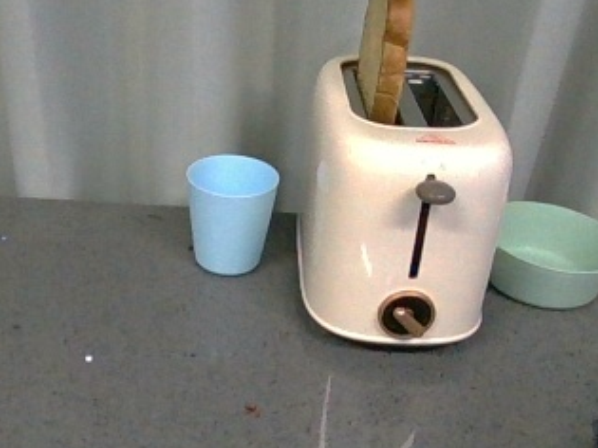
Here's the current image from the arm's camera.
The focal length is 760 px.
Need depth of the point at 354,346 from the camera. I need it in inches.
The camera is 23.0 in from the point at 354,346.
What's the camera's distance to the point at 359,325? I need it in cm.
I'd estimate 56.4 cm.
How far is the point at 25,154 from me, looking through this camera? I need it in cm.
I'd estimate 72.1 cm.
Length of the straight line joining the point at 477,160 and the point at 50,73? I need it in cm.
My estimate is 39.3 cm.
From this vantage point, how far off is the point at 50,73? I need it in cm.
68.0 cm.
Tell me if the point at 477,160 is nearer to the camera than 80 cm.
yep
